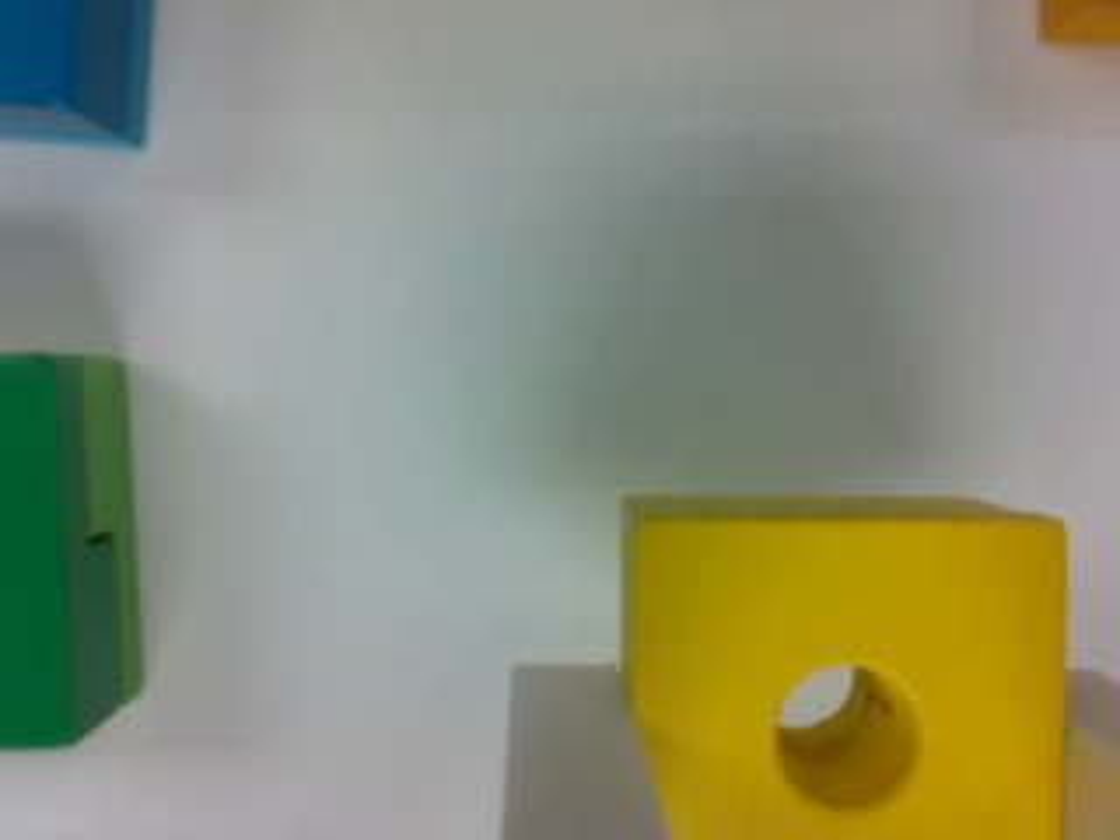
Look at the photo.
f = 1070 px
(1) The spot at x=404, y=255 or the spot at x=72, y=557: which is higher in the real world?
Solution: It's the spot at x=72, y=557.
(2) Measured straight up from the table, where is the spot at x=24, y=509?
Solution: Its height is 0.029 metres.
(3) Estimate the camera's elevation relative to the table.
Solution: The camera is at 0.192 metres.
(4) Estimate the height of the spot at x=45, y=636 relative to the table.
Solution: It's 0.029 metres up.
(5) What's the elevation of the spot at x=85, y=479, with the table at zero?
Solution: Its height is 0.021 metres.
